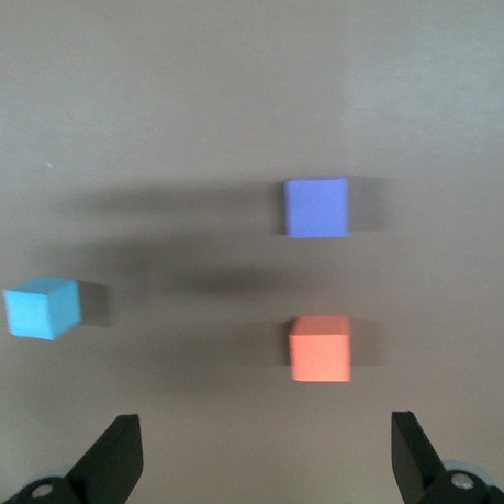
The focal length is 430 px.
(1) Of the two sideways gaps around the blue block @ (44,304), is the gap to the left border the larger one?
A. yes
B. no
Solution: B.
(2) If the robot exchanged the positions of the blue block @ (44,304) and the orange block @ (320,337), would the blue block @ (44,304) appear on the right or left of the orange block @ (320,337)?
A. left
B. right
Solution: B.
